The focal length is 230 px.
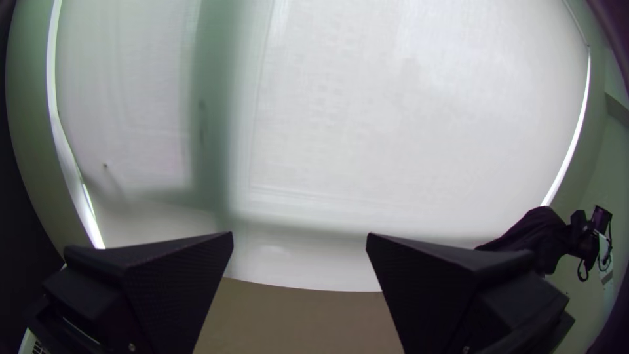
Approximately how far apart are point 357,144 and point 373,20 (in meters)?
0.239

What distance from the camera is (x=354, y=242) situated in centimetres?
55.9

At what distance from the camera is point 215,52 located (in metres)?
0.327

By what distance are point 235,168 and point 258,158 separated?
53 mm

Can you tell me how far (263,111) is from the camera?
0.388 metres

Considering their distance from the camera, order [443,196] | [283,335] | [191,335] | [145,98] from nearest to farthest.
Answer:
[191,335]
[145,98]
[283,335]
[443,196]

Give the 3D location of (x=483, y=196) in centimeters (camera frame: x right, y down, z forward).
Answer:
(54.6, 4.4, 50.0)

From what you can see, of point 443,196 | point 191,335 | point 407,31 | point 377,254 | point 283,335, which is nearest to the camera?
point 191,335

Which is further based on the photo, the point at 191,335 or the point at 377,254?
the point at 377,254

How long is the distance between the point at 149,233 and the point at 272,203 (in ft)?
1.296

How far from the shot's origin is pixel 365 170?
17.83 inches

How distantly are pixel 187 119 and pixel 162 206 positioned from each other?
24.3 centimetres

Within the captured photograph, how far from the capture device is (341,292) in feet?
1.896

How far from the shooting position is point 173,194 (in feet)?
1.557

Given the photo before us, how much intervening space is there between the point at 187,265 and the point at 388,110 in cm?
41.4

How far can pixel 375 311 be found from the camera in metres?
0.530

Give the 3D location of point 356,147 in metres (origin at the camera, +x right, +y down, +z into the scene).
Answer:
(0.112, -0.065, 0.427)

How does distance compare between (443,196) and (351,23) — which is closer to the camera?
(351,23)

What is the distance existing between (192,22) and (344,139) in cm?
36.2

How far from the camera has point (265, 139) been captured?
417 millimetres

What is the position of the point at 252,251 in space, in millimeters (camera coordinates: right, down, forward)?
(-122, 185, 569)

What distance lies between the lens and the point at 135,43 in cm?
29.2

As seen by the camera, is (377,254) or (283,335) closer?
(377,254)
